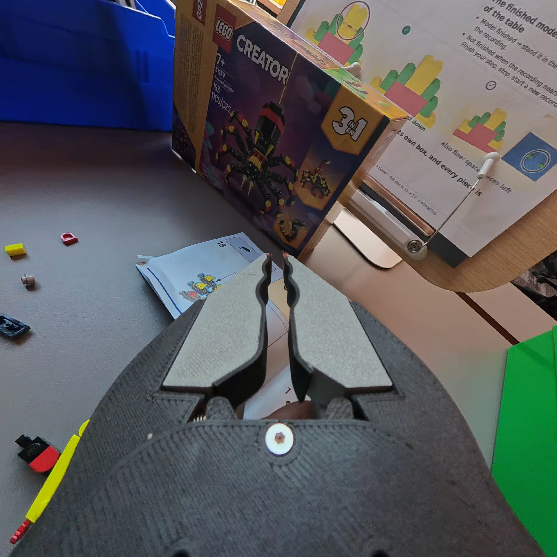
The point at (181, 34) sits 19.5 cm from the camera.
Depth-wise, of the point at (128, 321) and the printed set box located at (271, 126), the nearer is the point at (128, 321).
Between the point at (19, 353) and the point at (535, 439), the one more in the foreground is the point at (19, 353).
